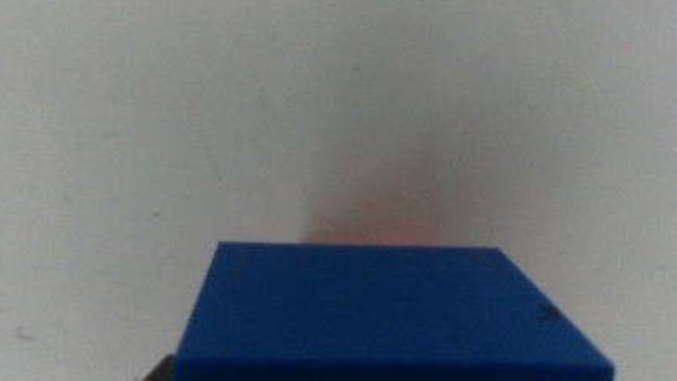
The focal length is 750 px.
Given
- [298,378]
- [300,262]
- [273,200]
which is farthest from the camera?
[273,200]

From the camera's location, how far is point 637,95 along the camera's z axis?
25.3cm

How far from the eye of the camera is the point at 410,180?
253mm

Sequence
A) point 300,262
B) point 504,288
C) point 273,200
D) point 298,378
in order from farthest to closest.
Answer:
point 273,200, point 300,262, point 504,288, point 298,378

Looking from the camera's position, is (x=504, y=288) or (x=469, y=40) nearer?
(x=504, y=288)

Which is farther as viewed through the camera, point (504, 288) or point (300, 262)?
point (300, 262)

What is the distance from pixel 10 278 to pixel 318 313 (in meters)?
0.16

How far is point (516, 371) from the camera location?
109 mm

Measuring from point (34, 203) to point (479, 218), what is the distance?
148 mm

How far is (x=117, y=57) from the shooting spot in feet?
0.81

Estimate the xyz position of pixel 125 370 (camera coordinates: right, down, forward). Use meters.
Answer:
(-0.071, 0.060, 0.249)

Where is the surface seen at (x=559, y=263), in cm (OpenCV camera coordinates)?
(7.4, 2.4, 25.2)

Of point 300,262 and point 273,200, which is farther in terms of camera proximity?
point 273,200

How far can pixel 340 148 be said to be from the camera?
251 millimetres

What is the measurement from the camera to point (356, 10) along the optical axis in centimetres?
25.3

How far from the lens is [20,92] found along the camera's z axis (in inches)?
9.74

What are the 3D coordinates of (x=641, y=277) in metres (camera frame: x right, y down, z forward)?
(0.100, 0.029, 0.252)

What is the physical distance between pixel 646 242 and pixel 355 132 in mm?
103

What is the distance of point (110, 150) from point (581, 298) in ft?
0.54

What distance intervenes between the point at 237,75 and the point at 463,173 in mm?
82

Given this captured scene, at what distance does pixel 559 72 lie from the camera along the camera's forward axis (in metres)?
0.25

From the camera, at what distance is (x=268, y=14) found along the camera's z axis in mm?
252

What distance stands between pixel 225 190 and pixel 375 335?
0.458ft
